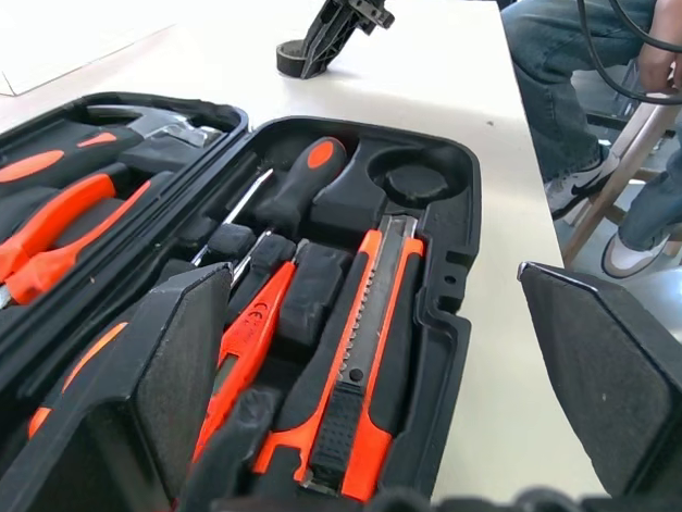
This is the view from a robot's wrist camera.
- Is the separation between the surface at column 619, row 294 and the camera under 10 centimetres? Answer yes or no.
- Yes.
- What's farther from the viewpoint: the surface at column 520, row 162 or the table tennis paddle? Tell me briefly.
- This photo doesn't show any table tennis paddle.
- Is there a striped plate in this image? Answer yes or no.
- No.
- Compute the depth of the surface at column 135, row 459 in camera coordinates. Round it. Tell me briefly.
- Its depth is about 6 centimetres.
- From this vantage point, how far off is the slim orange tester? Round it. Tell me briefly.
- That's 16 centimetres.
